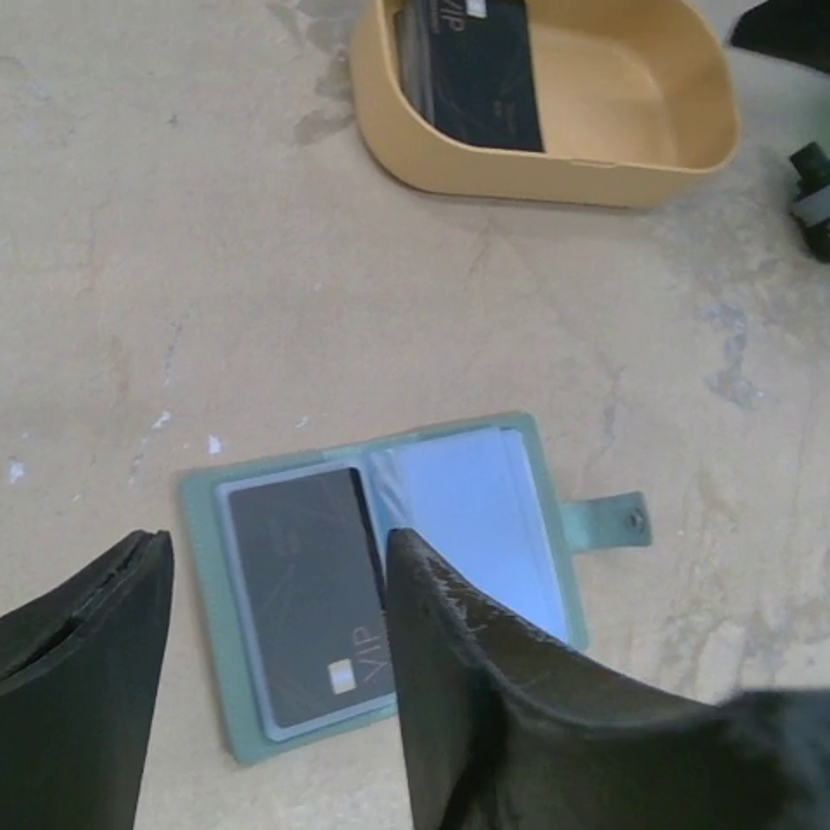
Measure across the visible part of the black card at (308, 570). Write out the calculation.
Physical size ≈ 8.6 cm
Opposite edges: (291, 479), (336, 711)
Apparent size = √((336 − 291)² + (711 − 479)²) = 236 px
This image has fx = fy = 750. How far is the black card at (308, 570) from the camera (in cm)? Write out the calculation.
Depth = focal length × physical size / apparent size = 750 × 8.6 / 236 = 27.3 cm
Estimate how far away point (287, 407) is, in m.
0.297
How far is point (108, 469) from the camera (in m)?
0.269
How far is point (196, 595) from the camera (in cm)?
26.9
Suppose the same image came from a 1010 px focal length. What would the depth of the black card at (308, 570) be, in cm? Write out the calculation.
Depth = focal length × physical size / apparent size = 1010 × 8.6 / 236 = 36.8 cm
